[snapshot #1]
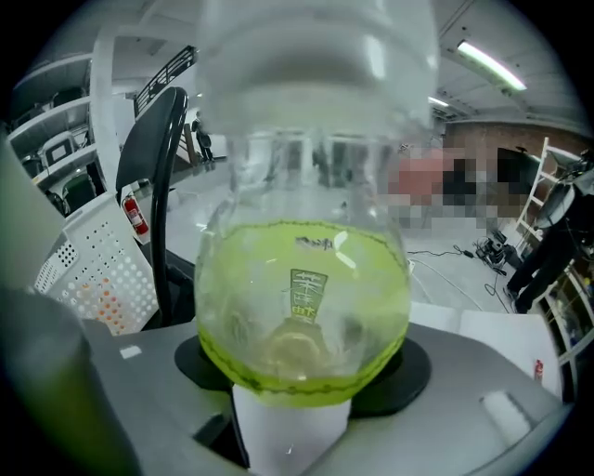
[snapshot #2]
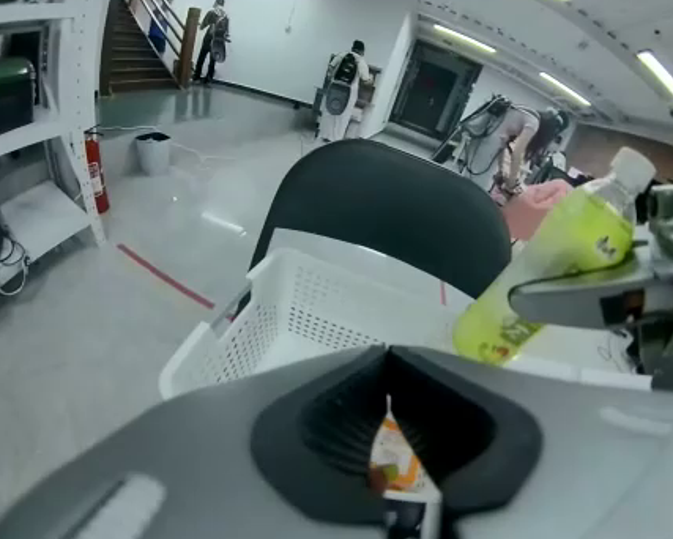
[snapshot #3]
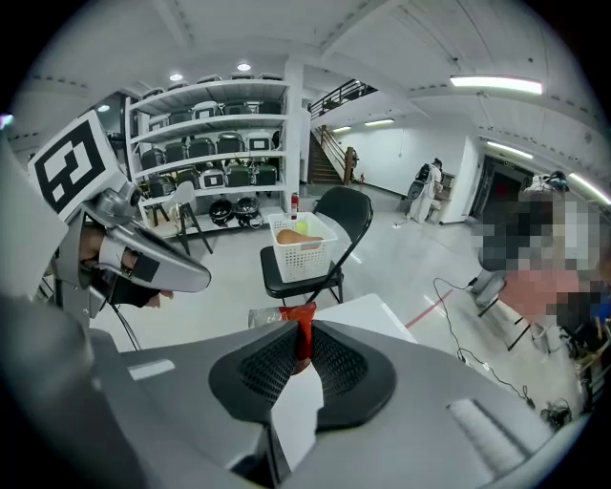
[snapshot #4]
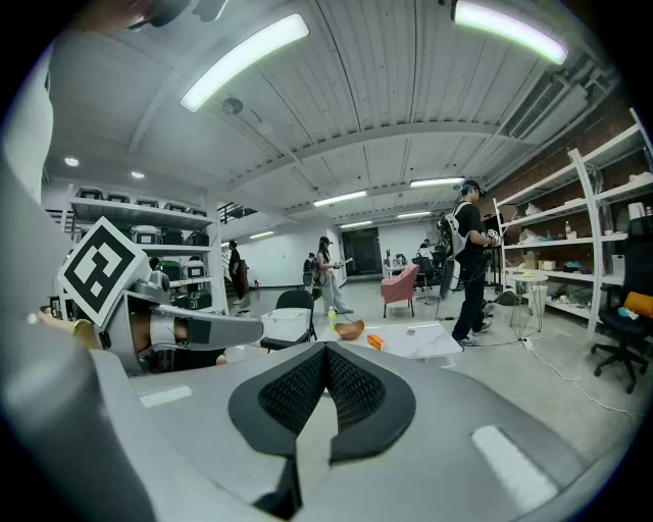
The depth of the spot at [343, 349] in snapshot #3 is 70 mm.
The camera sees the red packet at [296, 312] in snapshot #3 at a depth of 111 mm.
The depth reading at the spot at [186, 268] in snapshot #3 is 108 mm.
